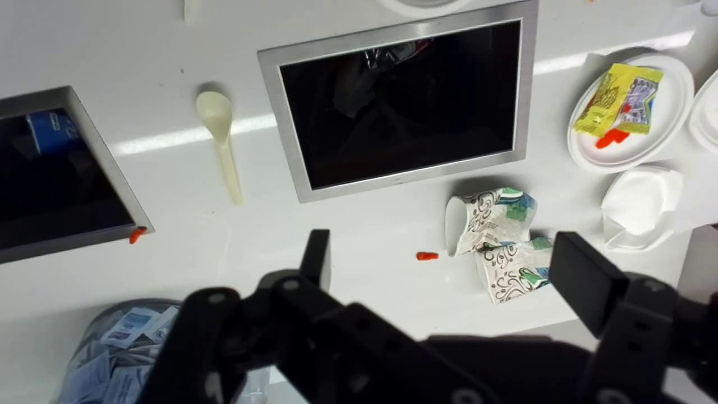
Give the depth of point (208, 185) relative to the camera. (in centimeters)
48.1 centimeters
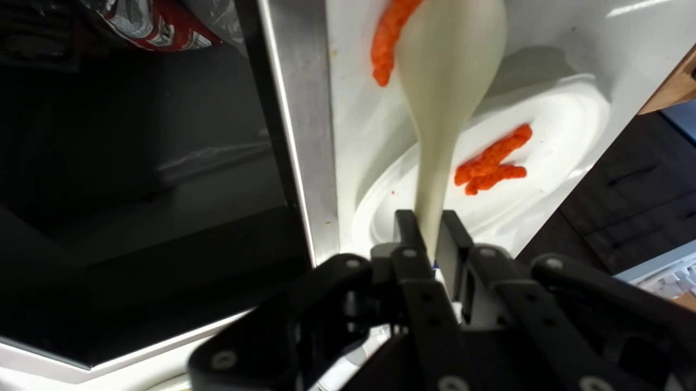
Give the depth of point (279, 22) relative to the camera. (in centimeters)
11.0 centimeters
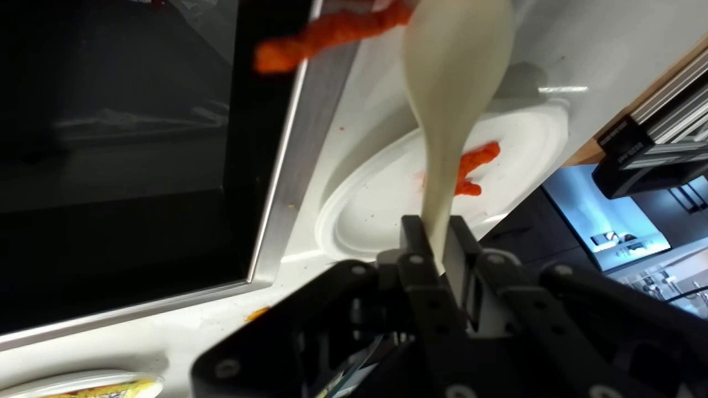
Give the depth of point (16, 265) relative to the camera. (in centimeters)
21.6 centimeters
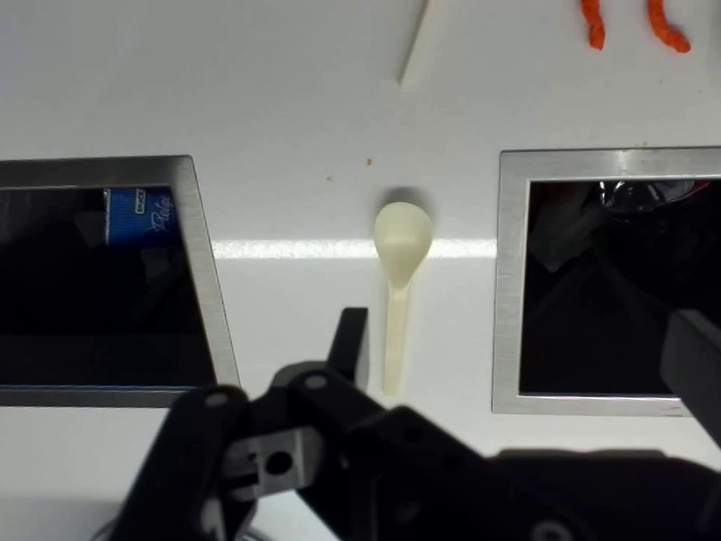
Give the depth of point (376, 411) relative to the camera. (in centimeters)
10.2 centimeters
